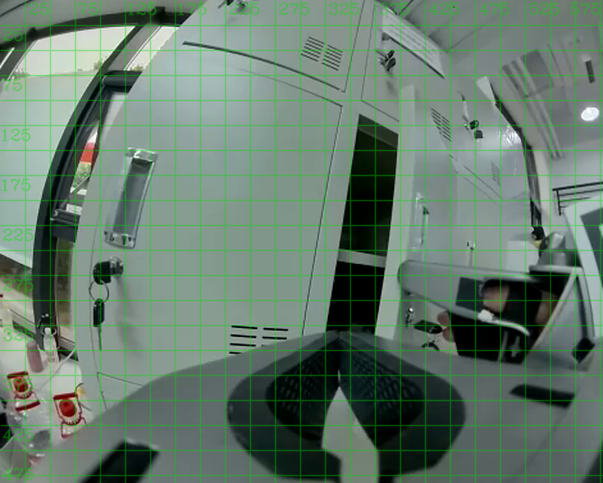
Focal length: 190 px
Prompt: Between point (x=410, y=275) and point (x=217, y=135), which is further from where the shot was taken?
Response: point (x=217, y=135)

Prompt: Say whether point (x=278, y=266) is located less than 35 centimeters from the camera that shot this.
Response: yes

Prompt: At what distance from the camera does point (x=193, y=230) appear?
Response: 20.2 centimeters

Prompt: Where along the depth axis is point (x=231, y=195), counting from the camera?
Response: 21.3 centimeters

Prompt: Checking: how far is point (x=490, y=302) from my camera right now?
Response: 8.1 centimeters

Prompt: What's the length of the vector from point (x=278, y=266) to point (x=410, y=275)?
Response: 14.4 centimeters

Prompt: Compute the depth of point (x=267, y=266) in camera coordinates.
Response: 22.2 centimeters

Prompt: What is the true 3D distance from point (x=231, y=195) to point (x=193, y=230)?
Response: 5.5 centimeters

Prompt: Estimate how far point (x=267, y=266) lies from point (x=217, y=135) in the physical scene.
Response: 16.5 centimeters

